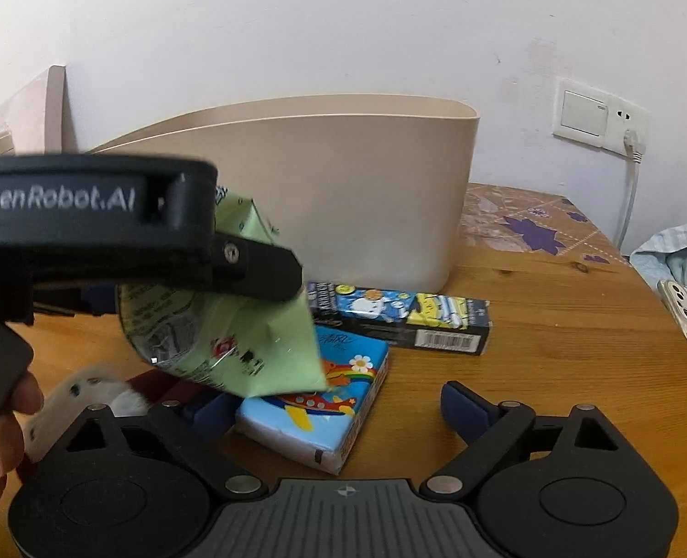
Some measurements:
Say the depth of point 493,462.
6.1 centimeters.
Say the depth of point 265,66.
About 38.8 centimeters.
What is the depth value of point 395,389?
Roughly 16.3 centimeters.
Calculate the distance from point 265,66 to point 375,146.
Best guess: 35.2 centimeters.
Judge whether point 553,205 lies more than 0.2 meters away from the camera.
Yes
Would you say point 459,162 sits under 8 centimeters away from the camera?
No
